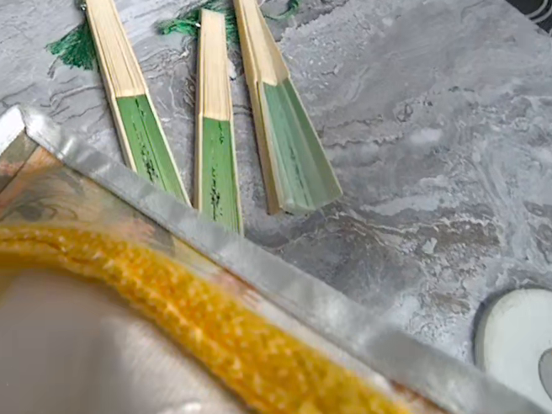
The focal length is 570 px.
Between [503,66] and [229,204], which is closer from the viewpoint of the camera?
[229,204]

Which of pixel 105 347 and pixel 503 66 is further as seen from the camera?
pixel 503 66

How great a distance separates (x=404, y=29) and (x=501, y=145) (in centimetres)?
12.4

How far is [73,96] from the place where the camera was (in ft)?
1.32

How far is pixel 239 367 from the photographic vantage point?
0.10 metres

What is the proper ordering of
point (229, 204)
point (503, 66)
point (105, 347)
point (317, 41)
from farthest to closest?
point (503, 66) → point (317, 41) → point (229, 204) → point (105, 347)

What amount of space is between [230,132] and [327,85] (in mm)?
107

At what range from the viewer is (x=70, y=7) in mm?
429

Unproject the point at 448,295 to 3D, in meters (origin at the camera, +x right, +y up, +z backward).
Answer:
(0.116, -0.060, -0.481)

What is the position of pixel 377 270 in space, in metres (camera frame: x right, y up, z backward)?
(0.066, -0.043, -0.462)

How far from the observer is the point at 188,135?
0.44 meters

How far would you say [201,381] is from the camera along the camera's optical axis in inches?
3.79

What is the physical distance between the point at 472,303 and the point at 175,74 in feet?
0.90

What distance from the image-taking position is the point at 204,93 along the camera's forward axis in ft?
1.46

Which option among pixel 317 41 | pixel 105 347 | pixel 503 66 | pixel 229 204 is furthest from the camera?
pixel 503 66

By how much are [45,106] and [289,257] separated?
0.681ft

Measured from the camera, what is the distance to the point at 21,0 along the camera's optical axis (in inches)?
16.22

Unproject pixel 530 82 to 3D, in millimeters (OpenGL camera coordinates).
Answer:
(211, 107, -604)

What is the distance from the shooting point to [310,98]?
0.50 m

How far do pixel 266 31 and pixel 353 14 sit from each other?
101 millimetres

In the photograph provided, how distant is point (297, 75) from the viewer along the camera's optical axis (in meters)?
0.50

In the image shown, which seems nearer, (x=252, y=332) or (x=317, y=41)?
(x=252, y=332)

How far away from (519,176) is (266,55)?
22.8 centimetres
